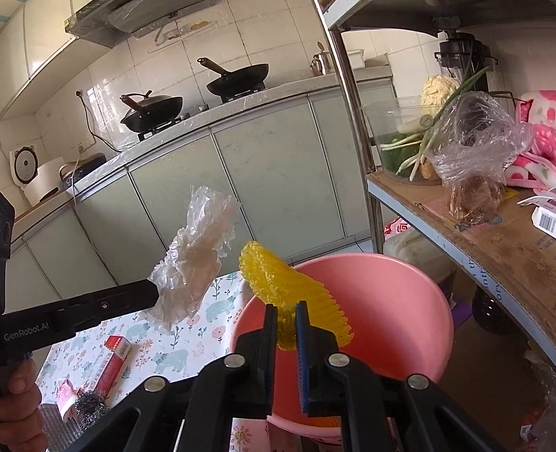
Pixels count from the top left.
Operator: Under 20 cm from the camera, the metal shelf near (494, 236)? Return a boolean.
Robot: false
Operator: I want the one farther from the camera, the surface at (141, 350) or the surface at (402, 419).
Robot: the surface at (141, 350)
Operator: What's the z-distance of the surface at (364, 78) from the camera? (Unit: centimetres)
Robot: about 88.4 cm
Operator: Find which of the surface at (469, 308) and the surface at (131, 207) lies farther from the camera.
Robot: the surface at (131, 207)
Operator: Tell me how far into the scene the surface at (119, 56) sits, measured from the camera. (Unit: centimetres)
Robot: about 115.2 cm
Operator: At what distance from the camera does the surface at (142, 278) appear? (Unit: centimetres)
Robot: about 115.9 cm
